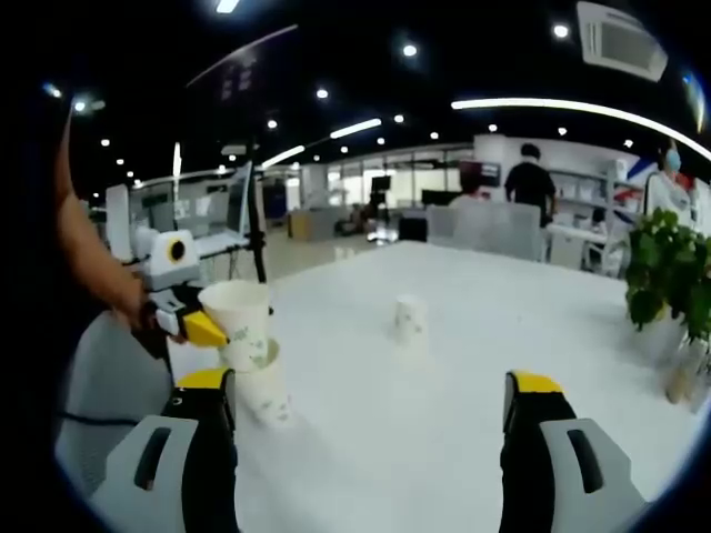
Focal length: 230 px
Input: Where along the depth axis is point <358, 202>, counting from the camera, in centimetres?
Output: 595.8cm
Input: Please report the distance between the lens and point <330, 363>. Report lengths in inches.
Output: 14.2in
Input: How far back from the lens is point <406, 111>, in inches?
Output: 148.2in
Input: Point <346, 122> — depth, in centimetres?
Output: 428.8cm
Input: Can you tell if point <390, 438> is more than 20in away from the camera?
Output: No
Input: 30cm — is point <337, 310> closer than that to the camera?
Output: No
